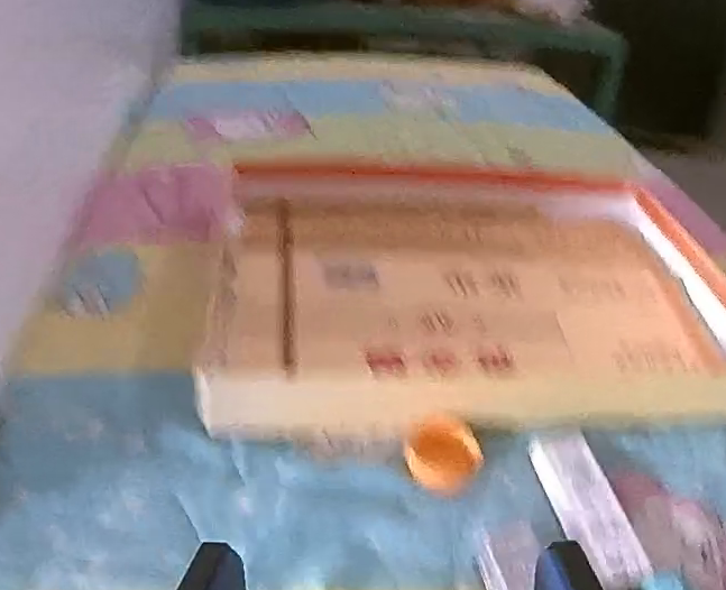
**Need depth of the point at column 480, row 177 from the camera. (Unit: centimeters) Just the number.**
48.1

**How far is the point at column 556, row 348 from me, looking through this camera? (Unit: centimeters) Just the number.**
35.5

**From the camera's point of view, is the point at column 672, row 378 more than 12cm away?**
yes

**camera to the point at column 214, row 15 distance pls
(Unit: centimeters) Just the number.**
108.4

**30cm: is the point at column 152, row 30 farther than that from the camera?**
yes

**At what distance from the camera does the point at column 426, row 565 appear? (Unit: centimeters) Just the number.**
24.0

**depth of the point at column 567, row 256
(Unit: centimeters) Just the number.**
43.6

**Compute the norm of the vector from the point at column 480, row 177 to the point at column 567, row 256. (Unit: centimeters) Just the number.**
8.8

